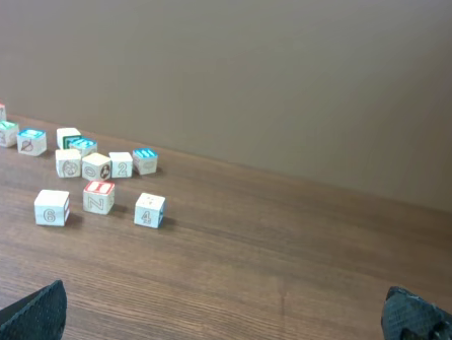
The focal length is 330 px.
Which direction and how far sideways to align the fingertips with the cube at [51, 202] (cm)? Left: 19.5cm.
How far ahead of the fingertips, in the direction they point, is the cube at [51, 202] (cm)? 24.8cm.
